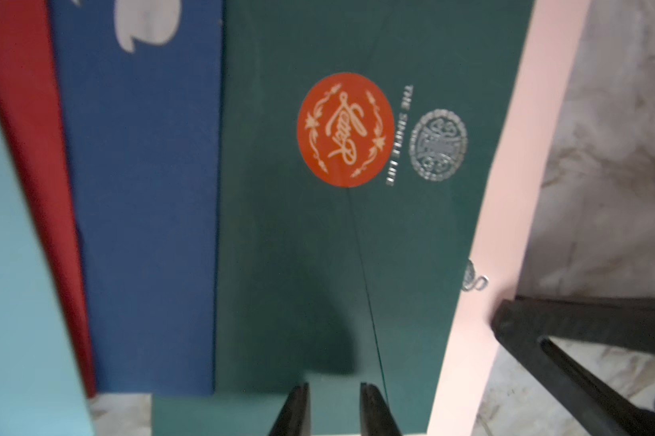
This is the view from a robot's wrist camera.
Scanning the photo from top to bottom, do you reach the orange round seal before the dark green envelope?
Yes.

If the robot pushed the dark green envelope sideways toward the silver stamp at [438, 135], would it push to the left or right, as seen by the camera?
Right.

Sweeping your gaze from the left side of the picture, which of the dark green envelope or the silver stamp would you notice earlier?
The dark green envelope.

